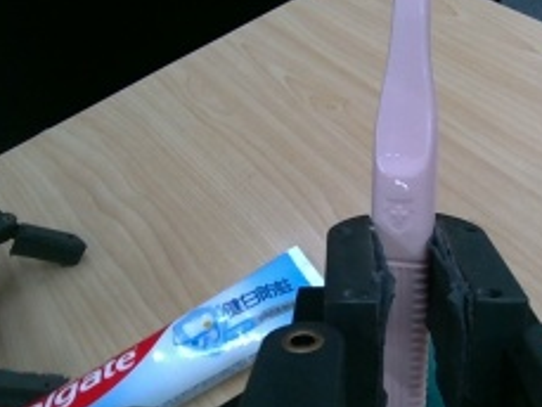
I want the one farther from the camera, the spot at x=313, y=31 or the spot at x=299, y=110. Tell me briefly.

The spot at x=313, y=31 is deeper.

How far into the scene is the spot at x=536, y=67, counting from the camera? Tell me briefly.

Estimated at 393 millimetres.

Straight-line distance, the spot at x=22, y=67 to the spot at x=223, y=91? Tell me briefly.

Estimated: 262 millimetres.

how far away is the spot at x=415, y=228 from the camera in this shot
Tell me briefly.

That's 93 millimetres.

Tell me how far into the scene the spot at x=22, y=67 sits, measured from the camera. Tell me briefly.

I'd say 601 millimetres.

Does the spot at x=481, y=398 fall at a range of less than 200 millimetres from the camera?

Yes

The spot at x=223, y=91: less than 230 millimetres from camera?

No

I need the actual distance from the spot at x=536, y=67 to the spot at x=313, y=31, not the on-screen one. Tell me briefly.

206 millimetres

